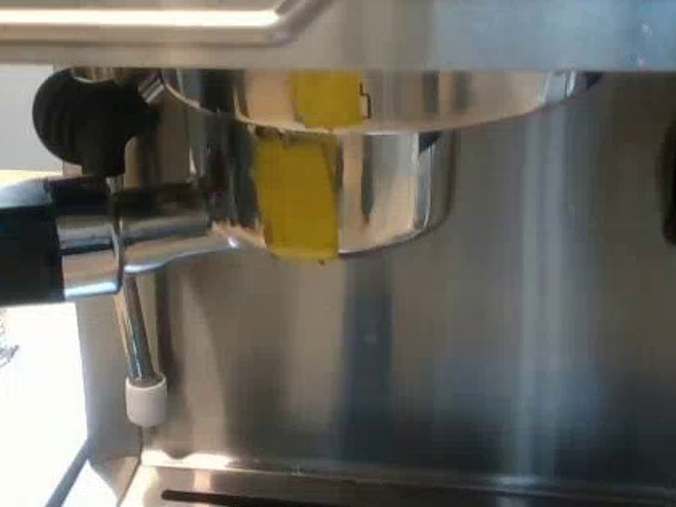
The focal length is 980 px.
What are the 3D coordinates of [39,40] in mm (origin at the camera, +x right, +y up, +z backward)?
(-46, 33, -153)

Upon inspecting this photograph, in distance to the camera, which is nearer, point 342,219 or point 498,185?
point 342,219

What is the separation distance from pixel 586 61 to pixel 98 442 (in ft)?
0.789

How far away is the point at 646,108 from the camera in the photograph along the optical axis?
0.857 feet

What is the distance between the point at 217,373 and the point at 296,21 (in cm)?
18.4

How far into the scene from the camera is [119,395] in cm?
32.5

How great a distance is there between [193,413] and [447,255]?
101mm

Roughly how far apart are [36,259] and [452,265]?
0.120m

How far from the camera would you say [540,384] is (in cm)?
30.1

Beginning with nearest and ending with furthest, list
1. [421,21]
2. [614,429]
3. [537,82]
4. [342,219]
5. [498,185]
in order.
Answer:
[421,21], [537,82], [342,219], [498,185], [614,429]

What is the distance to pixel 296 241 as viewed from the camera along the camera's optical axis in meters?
0.217

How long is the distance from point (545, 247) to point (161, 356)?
12.5 centimetres

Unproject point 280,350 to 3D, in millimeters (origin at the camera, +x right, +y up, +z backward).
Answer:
(-18, -31, -306)

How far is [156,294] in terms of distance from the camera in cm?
30.2

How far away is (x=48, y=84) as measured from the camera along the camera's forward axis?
27.0 centimetres

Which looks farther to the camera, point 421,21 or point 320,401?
point 320,401

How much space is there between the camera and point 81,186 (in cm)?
23.9

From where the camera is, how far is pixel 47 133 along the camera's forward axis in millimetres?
272

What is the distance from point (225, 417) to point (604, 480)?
0.123 metres

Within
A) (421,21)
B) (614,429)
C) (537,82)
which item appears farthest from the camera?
(614,429)

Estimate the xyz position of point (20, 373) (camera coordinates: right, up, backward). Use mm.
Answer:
(-127, -48, -388)

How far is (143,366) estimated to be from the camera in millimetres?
306

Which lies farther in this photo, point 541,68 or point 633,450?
point 633,450
